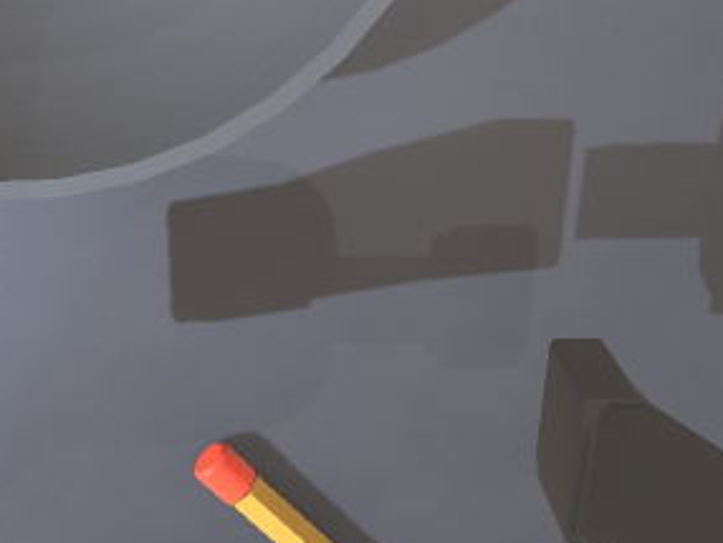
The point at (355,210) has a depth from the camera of 19.7 centimetres.
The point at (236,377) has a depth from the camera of 21.0 centimetres.
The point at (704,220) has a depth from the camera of 20.8 centimetres.
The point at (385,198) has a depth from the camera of 19.7 centimetres.
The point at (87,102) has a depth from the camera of 15.4 centimetres.
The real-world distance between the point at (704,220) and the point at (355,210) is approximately 7.2 centimetres.
